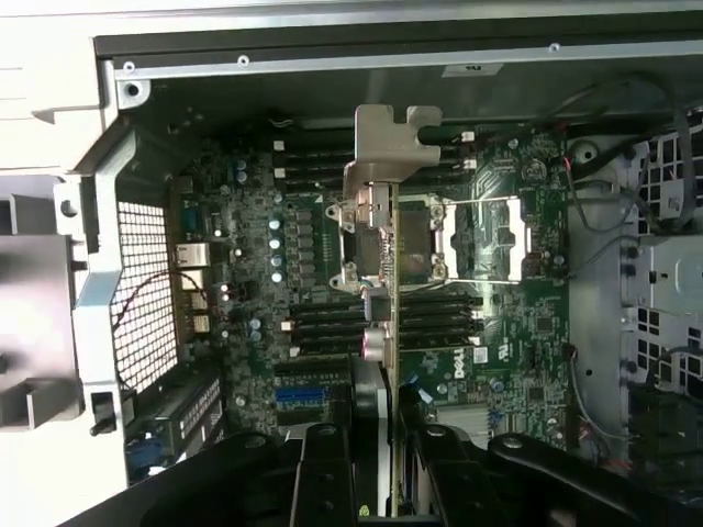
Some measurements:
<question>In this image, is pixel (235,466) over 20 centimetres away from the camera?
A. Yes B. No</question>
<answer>B</answer>
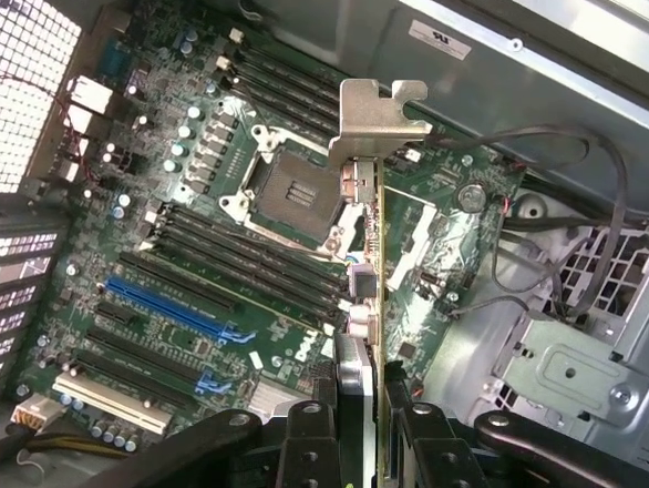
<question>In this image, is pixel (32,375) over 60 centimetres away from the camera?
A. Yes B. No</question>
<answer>B</answer>
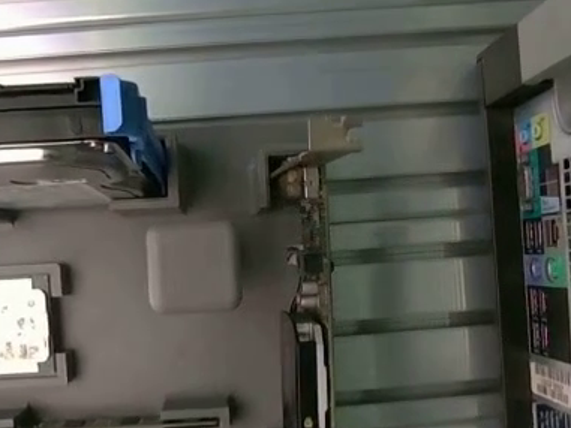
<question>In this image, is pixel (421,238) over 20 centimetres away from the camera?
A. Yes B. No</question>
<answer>A</answer>
